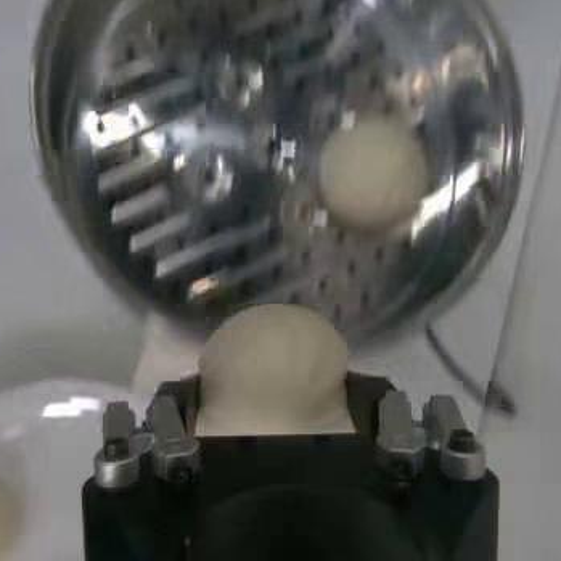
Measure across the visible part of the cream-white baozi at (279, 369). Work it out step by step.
True size ≈ 6.2 cm
Edges: (200, 369), (346, 369)
Size in pixels = 346 − 200 = 146 px
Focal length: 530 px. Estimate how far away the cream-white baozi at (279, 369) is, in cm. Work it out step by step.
Distance = focal length × true size ÷ size in pixels = 530 × 6.2 ÷ 146 = 22.5 cm
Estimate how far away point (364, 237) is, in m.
0.37
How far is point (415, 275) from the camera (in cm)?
35.7
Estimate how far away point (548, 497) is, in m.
0.44
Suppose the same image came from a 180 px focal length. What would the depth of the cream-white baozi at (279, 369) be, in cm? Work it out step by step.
Distance = focal length × true size ÷ size in pixels = 180 × 6.2 ÷ 146 = 7.6 cm
